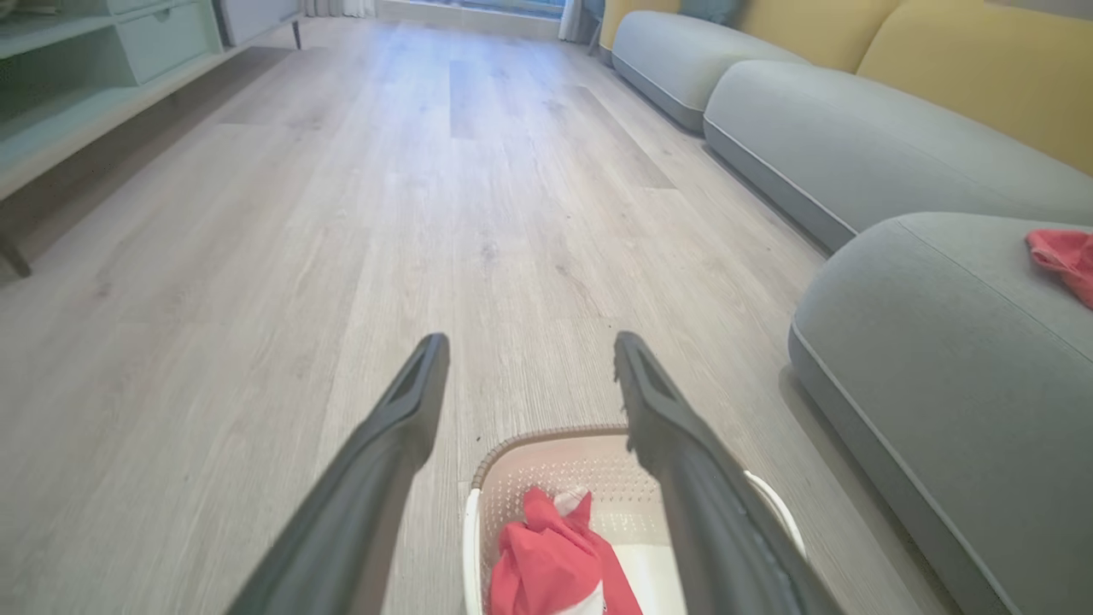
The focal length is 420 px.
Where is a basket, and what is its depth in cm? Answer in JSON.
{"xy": [564, 459], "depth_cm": 48.7}
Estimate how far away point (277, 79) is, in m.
1.757
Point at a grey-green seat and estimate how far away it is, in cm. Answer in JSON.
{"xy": [943, 331], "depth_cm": 48.7}
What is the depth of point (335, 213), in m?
1.017
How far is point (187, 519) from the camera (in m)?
0.481
